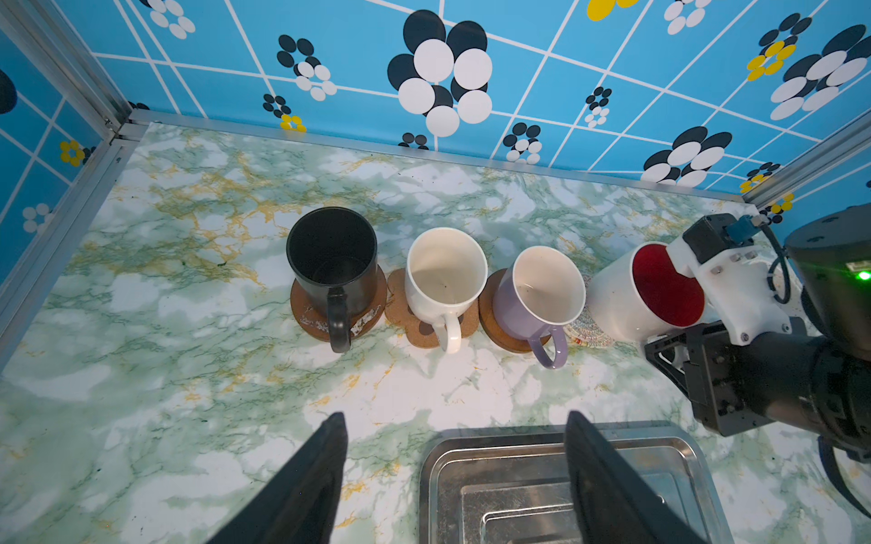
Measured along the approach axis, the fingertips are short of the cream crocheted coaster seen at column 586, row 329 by 27.2 cm.
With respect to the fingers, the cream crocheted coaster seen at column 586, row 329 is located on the right.
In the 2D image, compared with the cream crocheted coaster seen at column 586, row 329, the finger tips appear lower.
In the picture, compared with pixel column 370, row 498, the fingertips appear higher.
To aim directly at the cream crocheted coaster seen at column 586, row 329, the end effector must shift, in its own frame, down.
